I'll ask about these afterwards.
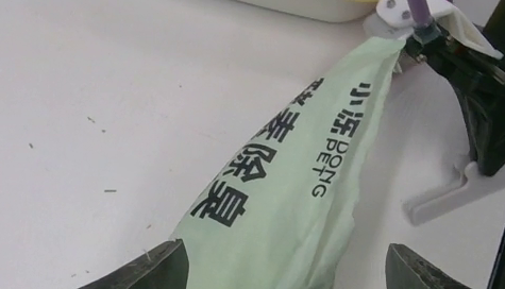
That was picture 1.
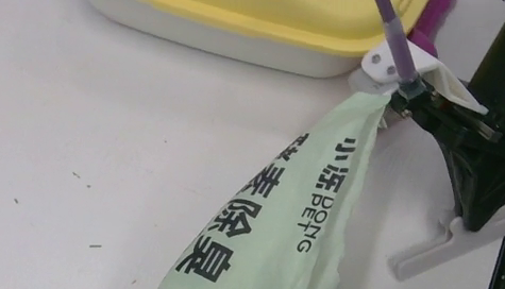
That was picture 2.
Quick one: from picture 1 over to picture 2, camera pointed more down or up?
up

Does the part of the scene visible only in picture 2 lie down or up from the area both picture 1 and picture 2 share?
up

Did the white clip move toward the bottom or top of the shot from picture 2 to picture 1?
top

